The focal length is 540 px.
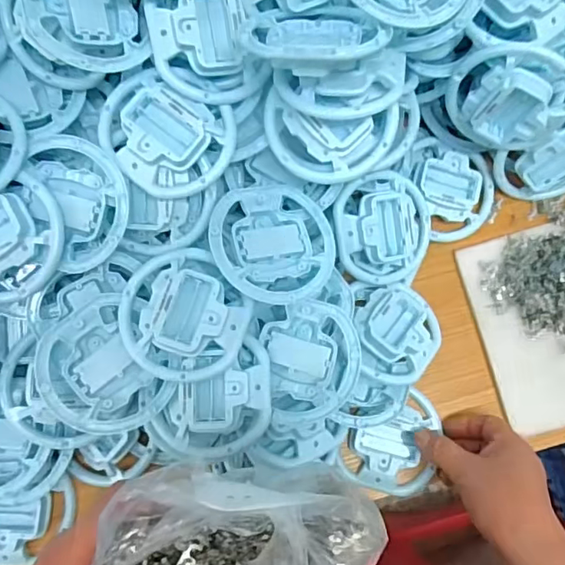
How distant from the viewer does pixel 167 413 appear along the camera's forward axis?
0.423m

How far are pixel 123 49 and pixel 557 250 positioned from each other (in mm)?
419

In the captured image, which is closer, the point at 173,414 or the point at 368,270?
the point at 173,414

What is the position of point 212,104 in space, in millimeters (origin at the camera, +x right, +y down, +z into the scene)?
(-55, -139, 418)

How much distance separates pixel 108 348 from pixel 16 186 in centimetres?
14.6

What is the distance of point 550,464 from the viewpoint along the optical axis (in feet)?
3.680

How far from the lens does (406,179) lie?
20.01 inches

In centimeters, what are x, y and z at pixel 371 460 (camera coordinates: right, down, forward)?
(8.0, 16.0, 48.3)

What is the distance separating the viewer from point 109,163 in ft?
1.353

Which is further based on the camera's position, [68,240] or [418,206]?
[418,206]

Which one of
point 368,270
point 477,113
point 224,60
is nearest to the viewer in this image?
point 224,60

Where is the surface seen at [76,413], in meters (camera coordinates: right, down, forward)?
(-0.155, 0.099, 0.405)

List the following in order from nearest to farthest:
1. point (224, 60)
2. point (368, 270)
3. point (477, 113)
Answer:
1. point (224, 60)
2. point (477, 113)
3. point (368, 270)

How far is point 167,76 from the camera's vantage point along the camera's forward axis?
0.406m

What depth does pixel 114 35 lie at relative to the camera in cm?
39.8

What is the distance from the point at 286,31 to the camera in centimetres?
39.9

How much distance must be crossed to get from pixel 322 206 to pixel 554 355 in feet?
0.851

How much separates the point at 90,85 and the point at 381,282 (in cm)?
30.7

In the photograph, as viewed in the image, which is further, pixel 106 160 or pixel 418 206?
pixel 418 206

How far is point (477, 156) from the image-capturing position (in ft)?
1.768

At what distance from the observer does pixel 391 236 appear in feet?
1.626

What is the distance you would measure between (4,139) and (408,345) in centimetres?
36.8

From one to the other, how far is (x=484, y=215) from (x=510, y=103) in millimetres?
119
